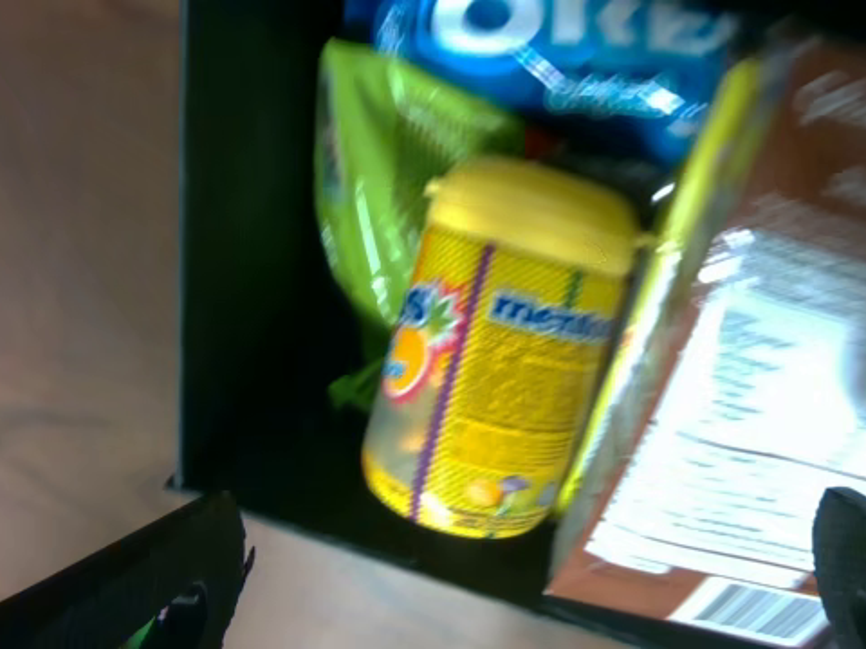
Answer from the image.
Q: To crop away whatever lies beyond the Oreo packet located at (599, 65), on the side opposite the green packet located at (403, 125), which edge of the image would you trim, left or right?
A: right
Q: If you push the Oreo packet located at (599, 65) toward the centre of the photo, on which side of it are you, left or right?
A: right
